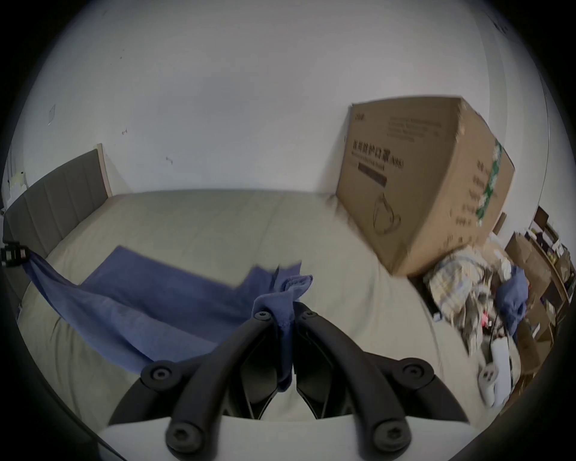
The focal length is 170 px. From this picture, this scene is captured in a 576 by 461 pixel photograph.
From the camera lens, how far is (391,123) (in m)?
0.41

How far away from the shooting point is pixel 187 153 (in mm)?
728

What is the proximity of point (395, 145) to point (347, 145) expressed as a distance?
1.236 ft

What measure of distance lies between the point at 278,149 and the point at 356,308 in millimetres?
747

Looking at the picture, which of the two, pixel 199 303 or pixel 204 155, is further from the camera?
pixel 204 155

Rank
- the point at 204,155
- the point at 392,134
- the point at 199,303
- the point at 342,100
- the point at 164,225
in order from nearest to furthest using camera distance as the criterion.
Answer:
1. the point at 199,303
2. the point at 392,134
3. the point at 164,225
4. the point at 342,100
5. the point at 204,155

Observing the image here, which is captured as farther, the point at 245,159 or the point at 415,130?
the point at 245,159

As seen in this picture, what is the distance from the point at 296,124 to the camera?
2.320ft

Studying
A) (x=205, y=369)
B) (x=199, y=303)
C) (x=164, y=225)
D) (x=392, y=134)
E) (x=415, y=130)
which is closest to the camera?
(x=205, y=369)

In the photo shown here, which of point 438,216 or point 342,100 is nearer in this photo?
point 438,216

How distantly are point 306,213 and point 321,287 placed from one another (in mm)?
362

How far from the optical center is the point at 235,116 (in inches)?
26.02

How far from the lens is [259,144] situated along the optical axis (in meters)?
0.75

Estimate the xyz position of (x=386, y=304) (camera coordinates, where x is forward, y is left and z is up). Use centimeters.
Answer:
(33.7, -23.2, -17.3)

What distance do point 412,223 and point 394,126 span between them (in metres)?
0.30

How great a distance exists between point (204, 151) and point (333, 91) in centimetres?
69.5

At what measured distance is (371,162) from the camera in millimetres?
551

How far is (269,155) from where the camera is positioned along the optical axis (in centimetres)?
78.5

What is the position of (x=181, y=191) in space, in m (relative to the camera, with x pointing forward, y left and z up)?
(0.775, 0.563, 0.207)

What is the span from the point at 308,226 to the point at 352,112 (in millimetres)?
604

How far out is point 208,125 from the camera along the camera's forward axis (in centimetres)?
66.4

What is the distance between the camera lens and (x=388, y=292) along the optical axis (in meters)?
0.37

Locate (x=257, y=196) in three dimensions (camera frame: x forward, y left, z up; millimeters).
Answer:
(779, 144, 163)
